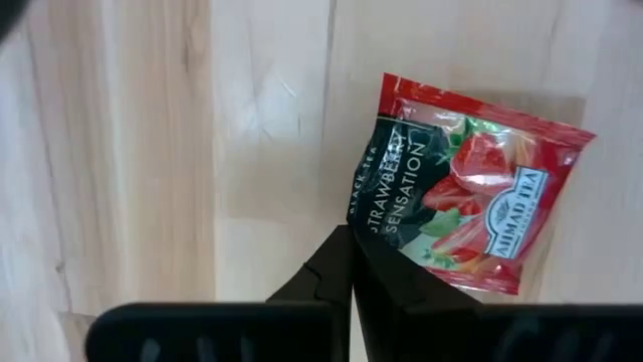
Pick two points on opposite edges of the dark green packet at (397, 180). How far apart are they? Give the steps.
Actual span: about 2.3 cm
Edges: (357, 167), (426, 190)
Apparent span = sqrt((426 - 357)^2 + (190 - 167)^2) = 73 px
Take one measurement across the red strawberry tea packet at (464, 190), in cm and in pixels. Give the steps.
Actual span: about 6.4 cm
Edges: (362, 160), (546, 215)
Apparent span = sqrt((546 - 362)^2 + (215 - 160)^2) = 192 px
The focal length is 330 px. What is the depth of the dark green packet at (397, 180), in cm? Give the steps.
Distance = focal length * actual span / apparent span = 330 * 2.3 / 73 = 10.4 cm
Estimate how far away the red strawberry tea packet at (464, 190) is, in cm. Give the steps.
Distance = focal length * actual span / apparent span = 330 * 6.4 / 192 = 11.0 cm
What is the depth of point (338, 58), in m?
0.112
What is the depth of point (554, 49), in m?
0.103
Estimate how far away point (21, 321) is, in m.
0.164
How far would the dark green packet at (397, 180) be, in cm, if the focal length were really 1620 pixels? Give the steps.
Distance = focal length * actual span / apparent span = 1620 * 2.3 / 73 = 51.0 cm
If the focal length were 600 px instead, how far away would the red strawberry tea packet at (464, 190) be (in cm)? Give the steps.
Distance = focal length * actual span / apparent span = 600 * 6.4 / 192 = 20.0 cm
